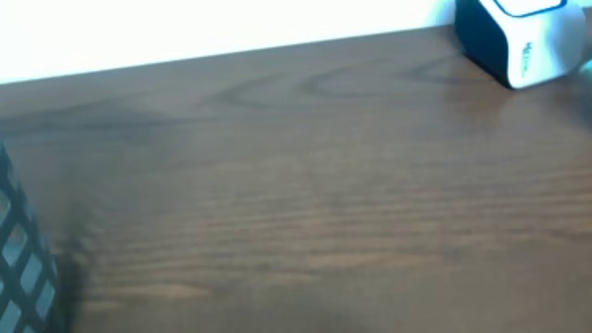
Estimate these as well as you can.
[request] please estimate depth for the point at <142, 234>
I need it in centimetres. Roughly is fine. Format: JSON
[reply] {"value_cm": 39}
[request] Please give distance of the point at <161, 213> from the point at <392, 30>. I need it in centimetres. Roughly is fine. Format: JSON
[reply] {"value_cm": 35}
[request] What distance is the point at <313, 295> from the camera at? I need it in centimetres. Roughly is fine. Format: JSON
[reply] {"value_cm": 33}
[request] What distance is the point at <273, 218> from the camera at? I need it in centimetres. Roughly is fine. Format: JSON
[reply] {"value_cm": 39}
